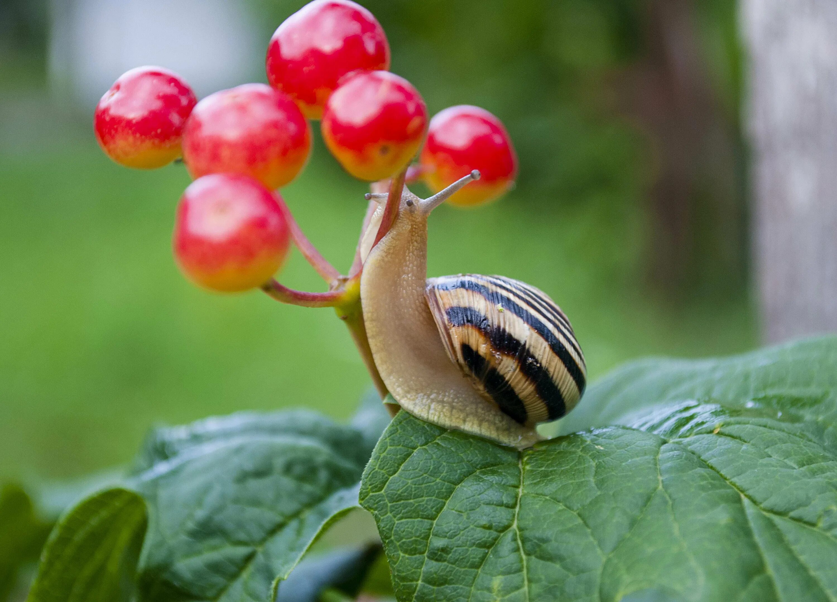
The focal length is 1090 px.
lens-to-ripe red berry at (x=247, y=135) distance ... 3.9 inches
lens-to-red stem at (x=309, y=247) distance ... 4.6 inches
lens-to-berry stem at (x=359, y=329) distance ... 4.7 inches
lens-to-snail shell at (x=510, y=344) distance ... 4.8 inches
Euclidean distance the ripe red berry at (x=247, y=135) to the red stem at (x=309, y=247) ... 0.8 inches
